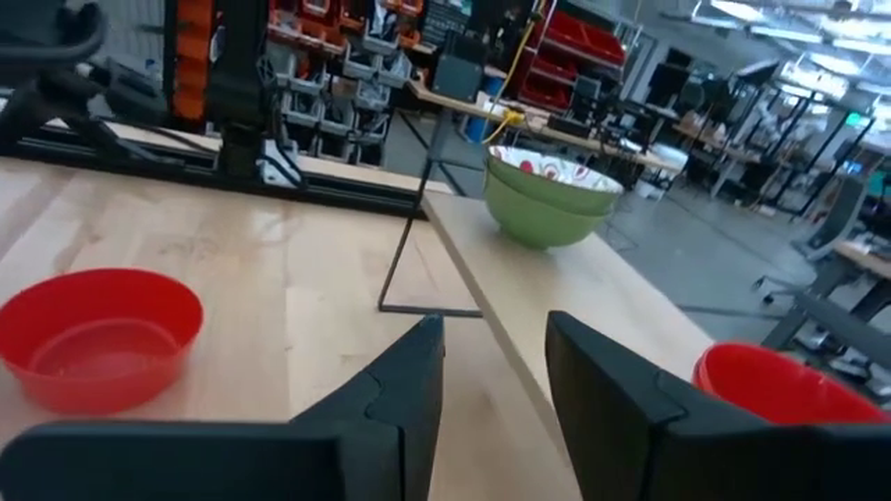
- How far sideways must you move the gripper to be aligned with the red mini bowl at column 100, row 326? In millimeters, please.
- Estimate: 290 mm to the left.
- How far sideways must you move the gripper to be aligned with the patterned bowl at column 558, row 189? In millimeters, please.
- Estimate: 69 mm to the right.
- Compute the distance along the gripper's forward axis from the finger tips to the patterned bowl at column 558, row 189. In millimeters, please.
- Around 225 mm forward.
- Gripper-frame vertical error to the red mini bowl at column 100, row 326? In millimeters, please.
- Shift 125 mm down.
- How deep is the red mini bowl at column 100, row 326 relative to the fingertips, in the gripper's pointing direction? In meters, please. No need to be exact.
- 0.22 m more.
